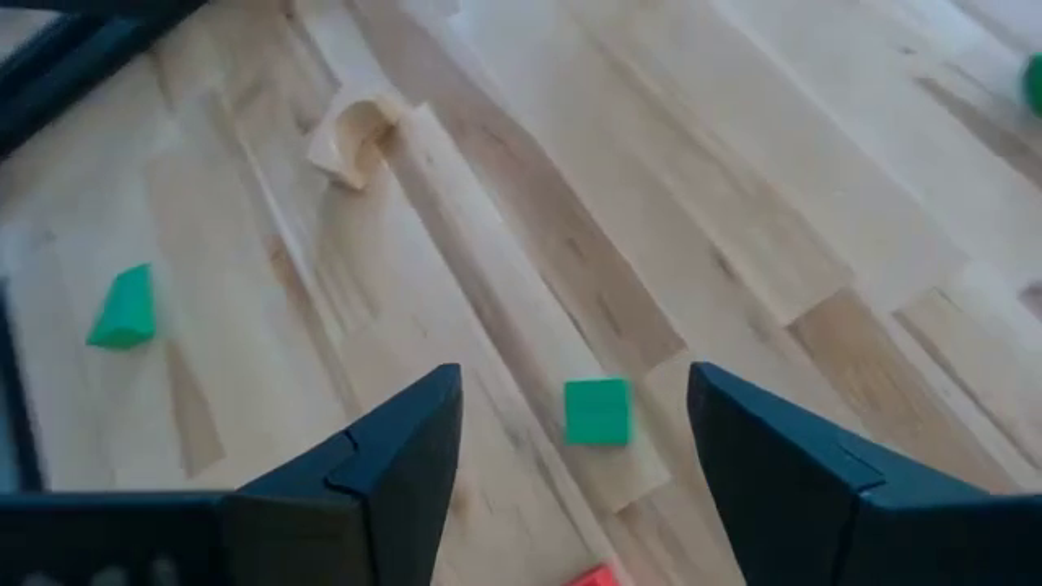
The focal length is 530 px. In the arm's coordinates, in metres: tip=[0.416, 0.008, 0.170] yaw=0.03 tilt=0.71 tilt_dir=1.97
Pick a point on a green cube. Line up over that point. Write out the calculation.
Green cube: at (595, 412)
Spot straight below the gripper: (652, 425)
Gap right in the picture ≈ -0.025 m
Gap up in the picture ≈ 0.005 m
Picture right, in the arm's axes = (cos(yaw), sin(yaw)) = (cos(0.03), sin(0.03)) = (1.000, 0.030)
Picture up, in the arm's axes = (-sin(yaw), cos(yaw)) = (-0.030, 1.000)
Move = gap right × picture right + gap up × picture up = -0.025 × (1.000, 0.030) + 0.005 × (-0.030, 1.000) = (-0.025, 0.004) m
Target = tip + move = (0.416, 0.008) + (-0.025, 0.004) = (0.391, 0.012) m
Distance to move = √((-0.025)² + 0.004²) = 0.025 m
Lined up to begin with (within 0.02 m)? 0.025 ≥ 0.02, so no
